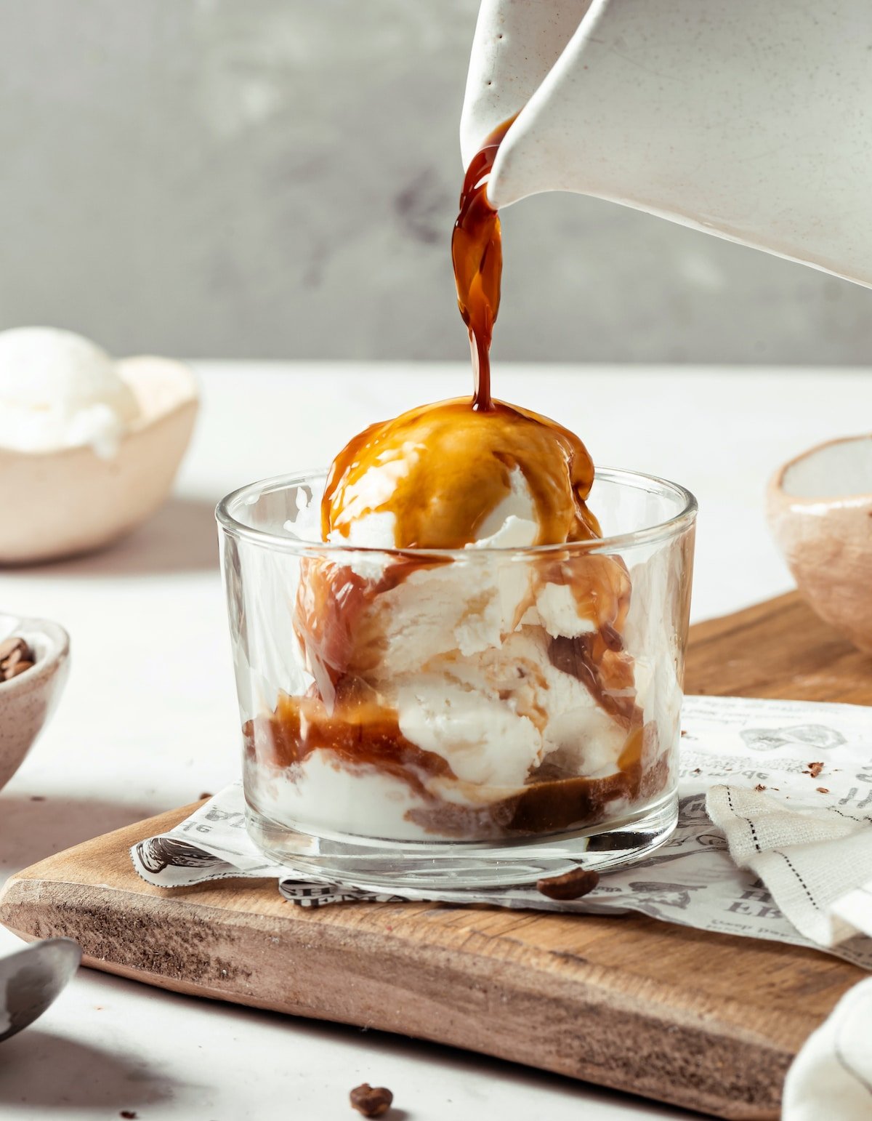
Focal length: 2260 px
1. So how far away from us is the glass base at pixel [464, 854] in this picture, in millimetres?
It's about 419 mm away.
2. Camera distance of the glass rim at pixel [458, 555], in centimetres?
The camera is 40.9 cm from the glass rim at pixel [458, 555].
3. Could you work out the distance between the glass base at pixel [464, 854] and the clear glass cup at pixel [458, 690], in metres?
About 0.031 m apart.
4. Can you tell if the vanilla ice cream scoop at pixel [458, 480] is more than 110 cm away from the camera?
no
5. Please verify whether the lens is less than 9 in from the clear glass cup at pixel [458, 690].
no
